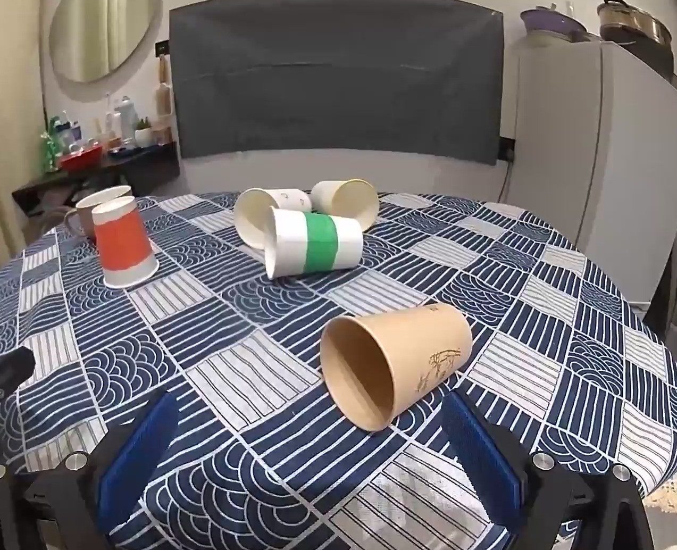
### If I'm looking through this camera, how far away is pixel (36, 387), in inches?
6.8 in

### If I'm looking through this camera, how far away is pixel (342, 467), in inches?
6.3 in

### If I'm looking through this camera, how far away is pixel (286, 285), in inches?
12.8 in

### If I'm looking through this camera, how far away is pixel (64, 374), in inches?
7.5 in

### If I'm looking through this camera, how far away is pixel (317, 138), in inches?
41.1 in

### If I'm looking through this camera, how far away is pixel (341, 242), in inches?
12.6 in

